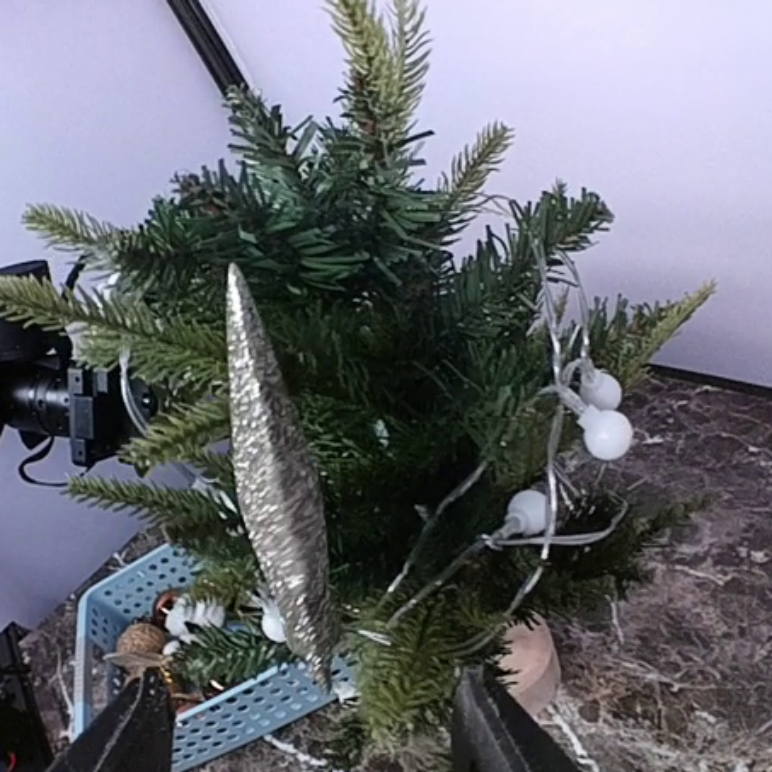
How far does the TCP still need to travel forward to reach the level of the basket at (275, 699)?
1: 12.0 cm
2: 20.8 cm
3: 6.9 cm
4: 36.2 cm
Answer:
2
In this wrist-cam shot, is the basket on the left or the right side of the fingers?
1: left
2: right
Answer:
1
